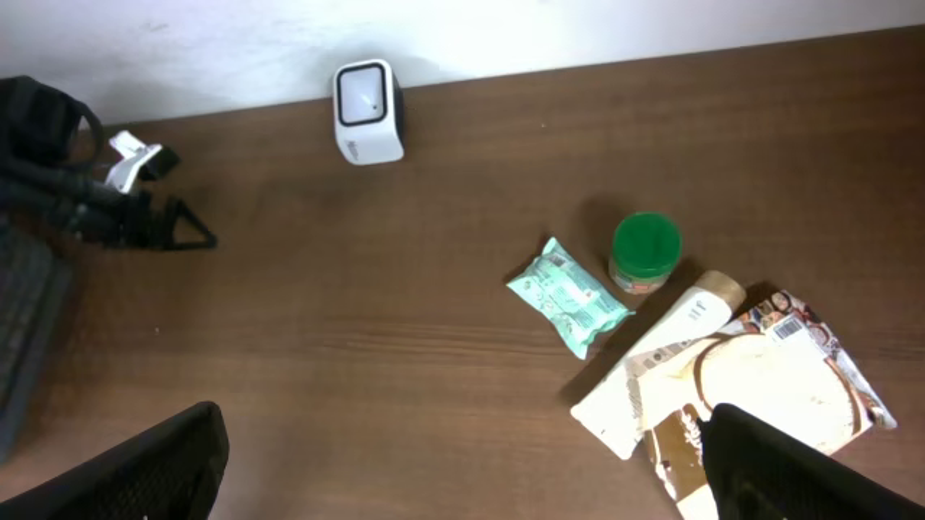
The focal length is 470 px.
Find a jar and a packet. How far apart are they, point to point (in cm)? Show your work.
Jar: pixel (646, 237), depth ≈ 47.5 cm
Packet: pixel (554, 286), depth ≈ 52.6 cm
Offset across the image ≈ 9.9 cm
Depth offset = 52.6 - 47.5 = 5.1 cm
Straight-line distance = sqrt(offset across the image^2 + depth offset^2) = sqrt(9.9^2 + 5.1^2) = 11.1 cm
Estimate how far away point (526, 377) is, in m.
0.533
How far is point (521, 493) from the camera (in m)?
0.489
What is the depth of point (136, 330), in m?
0.682
